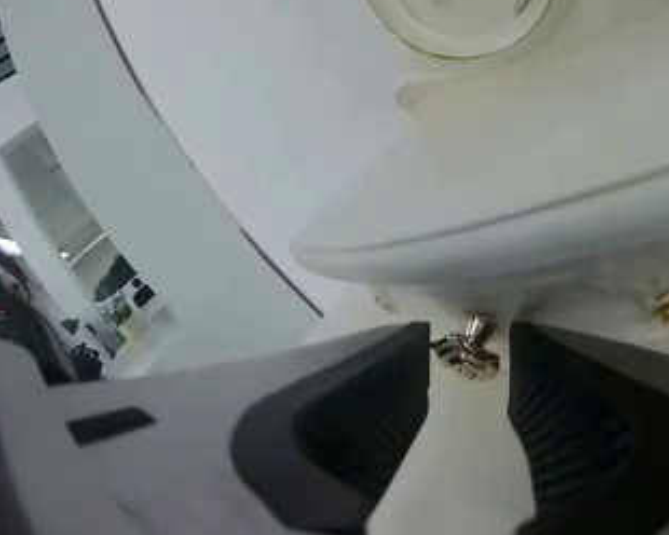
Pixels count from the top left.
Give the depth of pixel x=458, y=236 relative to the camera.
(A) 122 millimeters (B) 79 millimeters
(B) 79 millimeters
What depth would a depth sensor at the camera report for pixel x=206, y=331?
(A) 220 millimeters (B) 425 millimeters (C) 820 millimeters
(C) 820 millimeters
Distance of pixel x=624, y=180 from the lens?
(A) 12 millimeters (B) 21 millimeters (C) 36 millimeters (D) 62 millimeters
(C) 36 millimeters
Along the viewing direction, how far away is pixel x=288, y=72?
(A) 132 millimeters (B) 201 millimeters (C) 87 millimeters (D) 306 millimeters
(D) 306 millimeters
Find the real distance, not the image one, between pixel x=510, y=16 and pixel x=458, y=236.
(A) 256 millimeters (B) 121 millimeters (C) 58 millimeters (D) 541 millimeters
(B) 121 millimeters
